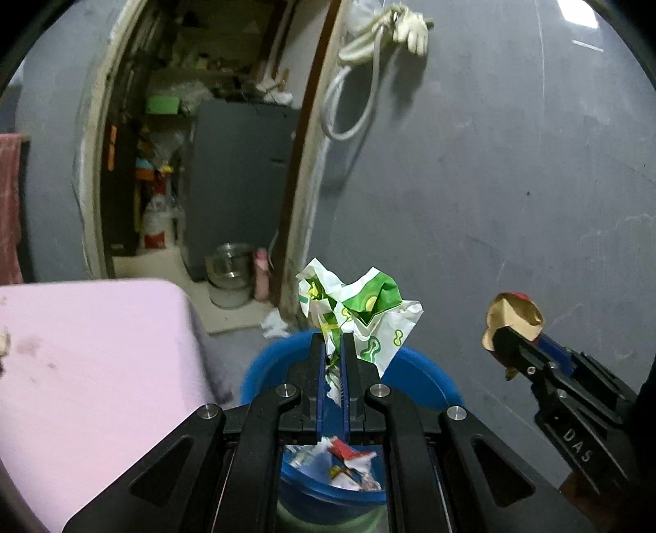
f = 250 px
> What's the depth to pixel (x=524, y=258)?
about 40.1 centimeters
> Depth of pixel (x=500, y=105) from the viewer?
about 36.7 centimeters
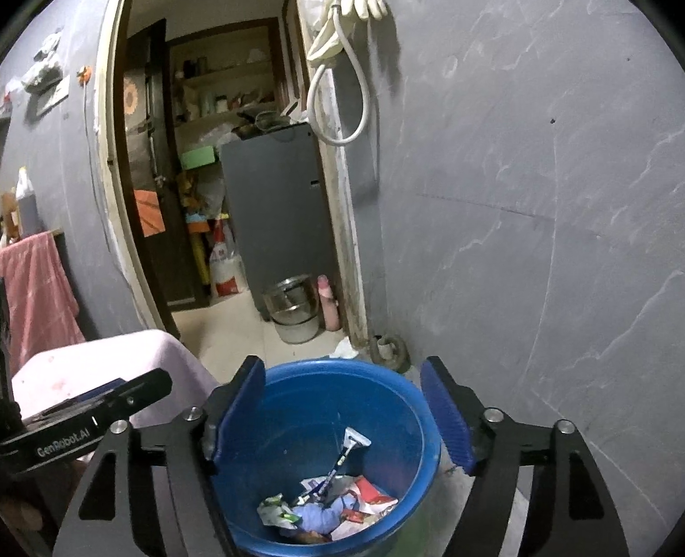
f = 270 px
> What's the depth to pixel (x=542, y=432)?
about 6.1 centimeters
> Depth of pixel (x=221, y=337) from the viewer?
about 122.8 centimeters
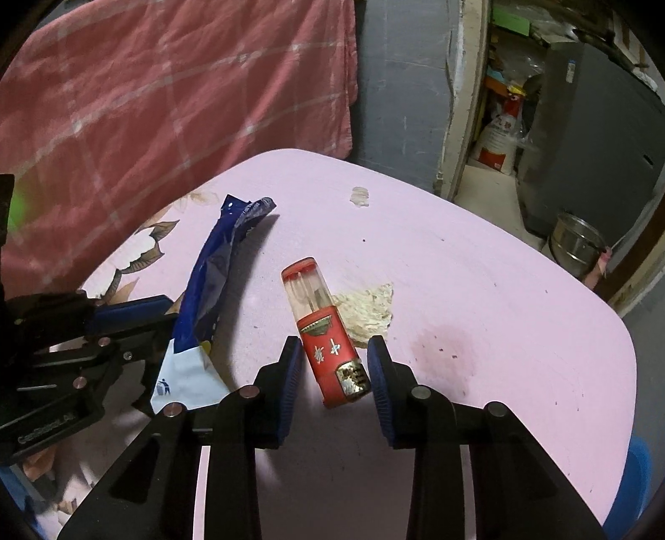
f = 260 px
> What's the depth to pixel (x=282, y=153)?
about 26.0 centimeters
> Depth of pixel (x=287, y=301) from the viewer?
about 14.4 centimeters
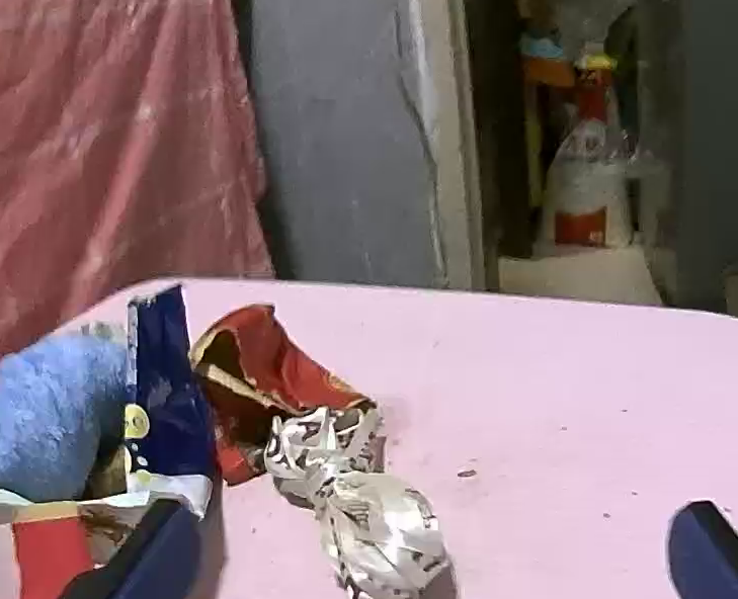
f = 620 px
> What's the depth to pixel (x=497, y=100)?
about 144.6 centimeters
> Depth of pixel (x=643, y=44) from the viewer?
about 124.7 centimeters
